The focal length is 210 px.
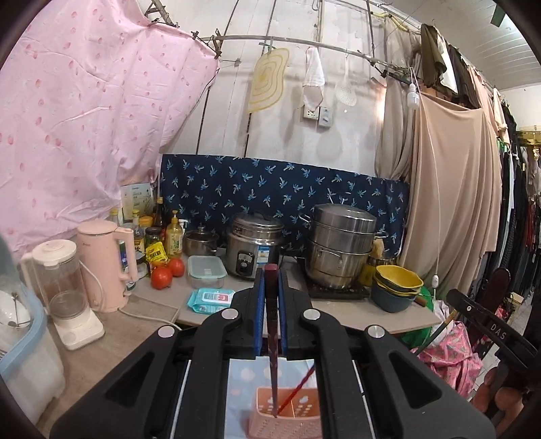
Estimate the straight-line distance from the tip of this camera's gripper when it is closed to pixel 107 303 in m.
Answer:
0.584

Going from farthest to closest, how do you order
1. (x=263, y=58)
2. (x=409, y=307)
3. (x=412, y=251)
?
(x=412, y=251), (x=263, y=58), (x=409, y=307)

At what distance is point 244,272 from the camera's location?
0.829 metres

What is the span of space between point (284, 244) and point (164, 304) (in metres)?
0.759

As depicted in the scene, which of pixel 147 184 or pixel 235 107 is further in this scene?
pixel 235 107

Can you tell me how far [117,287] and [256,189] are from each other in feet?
2.617

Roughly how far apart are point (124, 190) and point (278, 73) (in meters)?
0.911

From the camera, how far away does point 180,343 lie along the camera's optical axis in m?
0.059

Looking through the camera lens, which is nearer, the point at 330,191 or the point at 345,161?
the point at 330,191

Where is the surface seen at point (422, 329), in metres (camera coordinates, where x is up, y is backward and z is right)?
(-0.546, -0.712, 0.745)

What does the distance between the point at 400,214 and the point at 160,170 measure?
140.1 cm

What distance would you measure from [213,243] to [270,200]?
1.202 ft

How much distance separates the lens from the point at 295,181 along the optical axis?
106.1 cm

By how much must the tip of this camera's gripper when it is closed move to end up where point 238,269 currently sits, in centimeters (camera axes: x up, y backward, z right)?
(-17.6, -70.4, -13.6)

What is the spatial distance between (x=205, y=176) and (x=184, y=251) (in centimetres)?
40.7

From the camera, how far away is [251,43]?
38.43 inches

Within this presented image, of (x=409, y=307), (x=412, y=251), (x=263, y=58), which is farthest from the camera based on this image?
(x=412, y=251)

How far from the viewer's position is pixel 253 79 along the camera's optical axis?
0.926 metres

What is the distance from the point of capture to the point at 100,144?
517mm

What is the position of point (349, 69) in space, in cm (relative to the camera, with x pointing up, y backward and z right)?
(98.9, -104.1, 52.1)

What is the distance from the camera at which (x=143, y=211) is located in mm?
928

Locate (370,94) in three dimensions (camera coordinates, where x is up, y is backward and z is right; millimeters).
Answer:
(829, -1084, 659)

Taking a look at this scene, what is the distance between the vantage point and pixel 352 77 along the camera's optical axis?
1055mm

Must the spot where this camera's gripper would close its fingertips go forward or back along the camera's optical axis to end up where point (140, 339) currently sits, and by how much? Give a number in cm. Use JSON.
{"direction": "forward", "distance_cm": 25.2}

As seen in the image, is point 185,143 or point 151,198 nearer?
point 151,198

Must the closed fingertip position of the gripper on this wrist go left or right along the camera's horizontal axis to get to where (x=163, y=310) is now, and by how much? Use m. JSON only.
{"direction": "left", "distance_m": 0.326}

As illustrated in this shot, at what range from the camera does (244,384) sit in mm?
371
